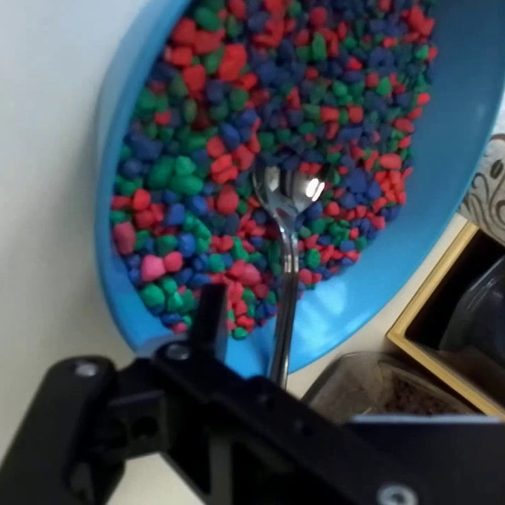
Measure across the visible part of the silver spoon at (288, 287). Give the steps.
True size ≈ 7.4 cm
Edges: (288, 171), (288, 360)
Size in pixels = 360 - 171 = 189 px
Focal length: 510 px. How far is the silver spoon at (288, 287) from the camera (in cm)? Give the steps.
Distance = focal length × true size / size in pixels = 510 × 7.4 / 189 = 20.0 cm
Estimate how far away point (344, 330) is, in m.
0.231
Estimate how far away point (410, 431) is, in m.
0.094
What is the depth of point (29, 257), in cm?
18.4
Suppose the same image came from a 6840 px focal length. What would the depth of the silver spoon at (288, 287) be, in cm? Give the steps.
Distance = focal length × true size / size in pixels = 6840 × 7.4 / 189 = 267.8 cm
